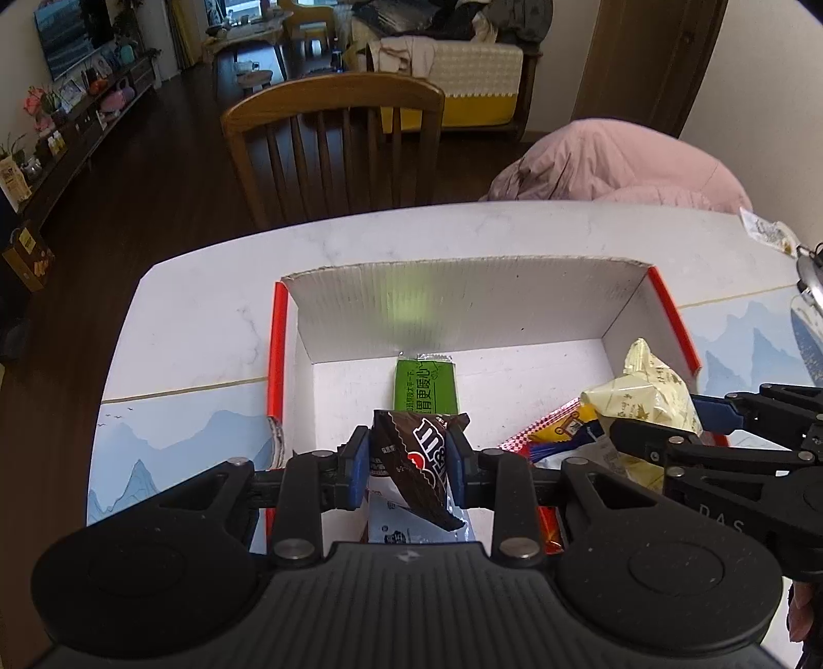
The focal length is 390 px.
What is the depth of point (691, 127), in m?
0.801
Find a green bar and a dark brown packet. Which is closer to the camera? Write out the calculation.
Green bar: at (424, 384), depth: about 29.0 cm
Dark brown packet: at (407, 442), depth: about 13.2 cm
Comparison: 13.2 < 29.0
Closer to the camera: dark brown packet
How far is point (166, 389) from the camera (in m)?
0.310
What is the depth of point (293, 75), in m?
2.568
